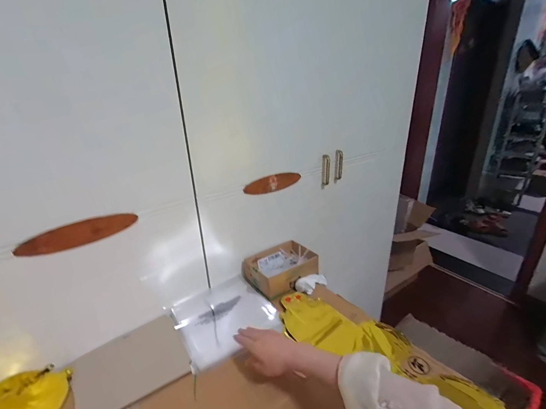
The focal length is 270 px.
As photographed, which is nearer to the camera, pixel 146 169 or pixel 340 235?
pixel 146 169

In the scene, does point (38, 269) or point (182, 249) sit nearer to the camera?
point (38, 269)

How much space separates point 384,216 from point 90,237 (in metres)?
1.208

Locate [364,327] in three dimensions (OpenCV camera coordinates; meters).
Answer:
(0.207, 0.279, 0.606)

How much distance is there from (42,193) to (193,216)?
1.012 feet

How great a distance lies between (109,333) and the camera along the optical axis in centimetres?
59.0

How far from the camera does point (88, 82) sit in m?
0.609

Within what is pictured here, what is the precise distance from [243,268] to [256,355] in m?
0.318

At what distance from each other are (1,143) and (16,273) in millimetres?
254

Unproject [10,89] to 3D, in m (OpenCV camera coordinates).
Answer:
(-0.531, -0.233, 0.540)

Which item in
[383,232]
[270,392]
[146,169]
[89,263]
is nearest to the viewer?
[270,392]

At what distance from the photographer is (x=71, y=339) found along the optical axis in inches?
21.43

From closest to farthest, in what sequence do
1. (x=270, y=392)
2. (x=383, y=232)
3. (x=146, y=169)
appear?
(x=270, y=392) → (x=146, y=169) → (x=383, y=232)

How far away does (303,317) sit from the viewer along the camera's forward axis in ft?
2.101

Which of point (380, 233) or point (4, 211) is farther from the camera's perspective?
point (380, 233)

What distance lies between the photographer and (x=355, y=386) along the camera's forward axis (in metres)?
0.373

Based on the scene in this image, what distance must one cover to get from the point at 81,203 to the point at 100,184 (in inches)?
2.30

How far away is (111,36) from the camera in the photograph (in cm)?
60.8

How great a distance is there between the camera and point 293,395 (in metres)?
0.474

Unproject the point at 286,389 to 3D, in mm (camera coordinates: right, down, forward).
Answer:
(24, 334, 480)

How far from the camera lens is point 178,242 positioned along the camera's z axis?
0.679m

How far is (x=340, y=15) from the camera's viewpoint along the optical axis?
16.78 inches

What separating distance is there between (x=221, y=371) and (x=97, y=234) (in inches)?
14.33
